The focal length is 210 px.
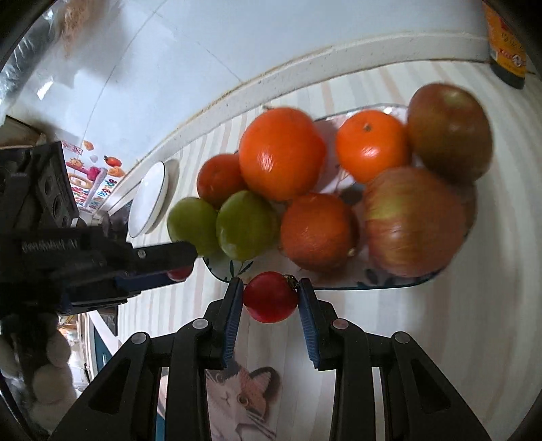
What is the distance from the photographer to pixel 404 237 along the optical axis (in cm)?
8.5

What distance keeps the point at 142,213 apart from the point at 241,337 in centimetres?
38.2

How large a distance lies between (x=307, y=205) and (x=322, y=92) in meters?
0.198

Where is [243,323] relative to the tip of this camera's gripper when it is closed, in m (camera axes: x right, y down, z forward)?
(-0.029, 0.060, 0.072)

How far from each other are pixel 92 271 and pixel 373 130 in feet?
0.619

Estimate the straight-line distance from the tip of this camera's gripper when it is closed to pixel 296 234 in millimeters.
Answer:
38

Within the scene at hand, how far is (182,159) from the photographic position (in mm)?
390

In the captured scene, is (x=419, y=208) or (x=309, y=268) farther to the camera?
(x=309, y=268)

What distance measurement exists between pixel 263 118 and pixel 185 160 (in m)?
0.286

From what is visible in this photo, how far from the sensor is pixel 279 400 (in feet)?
0.500

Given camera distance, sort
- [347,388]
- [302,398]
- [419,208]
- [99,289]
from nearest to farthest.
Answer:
1. [347,388]
2. [419,208]
3. [99,289]
4. [302,398]

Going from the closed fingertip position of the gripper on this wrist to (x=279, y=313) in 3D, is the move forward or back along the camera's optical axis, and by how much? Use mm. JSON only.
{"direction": "back", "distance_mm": 19}

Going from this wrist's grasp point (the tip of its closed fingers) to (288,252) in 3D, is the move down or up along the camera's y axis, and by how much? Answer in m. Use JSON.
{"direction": "up", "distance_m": 0.021}

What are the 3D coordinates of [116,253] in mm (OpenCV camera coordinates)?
(-79, 12, 87)

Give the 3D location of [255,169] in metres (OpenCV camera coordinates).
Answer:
(-0.011, -0.045, 0.152)

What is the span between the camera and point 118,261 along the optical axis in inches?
3.48

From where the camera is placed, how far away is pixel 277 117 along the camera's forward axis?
0.144m

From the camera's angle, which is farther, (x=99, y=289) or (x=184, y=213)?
(x=184, y=213)

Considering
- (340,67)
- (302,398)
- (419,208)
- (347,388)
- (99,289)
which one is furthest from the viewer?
(340,67)

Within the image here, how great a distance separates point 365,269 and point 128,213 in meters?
0.629

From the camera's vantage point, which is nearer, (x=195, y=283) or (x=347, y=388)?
(x=347, y=388)

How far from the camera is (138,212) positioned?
43.5 cm

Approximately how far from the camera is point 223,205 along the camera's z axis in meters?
0.180

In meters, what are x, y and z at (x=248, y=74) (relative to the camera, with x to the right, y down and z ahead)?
(-0.031, -0.229, 0.246)

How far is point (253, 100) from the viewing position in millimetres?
282

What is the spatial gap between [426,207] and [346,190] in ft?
0.313

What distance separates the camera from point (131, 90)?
0.244 meters
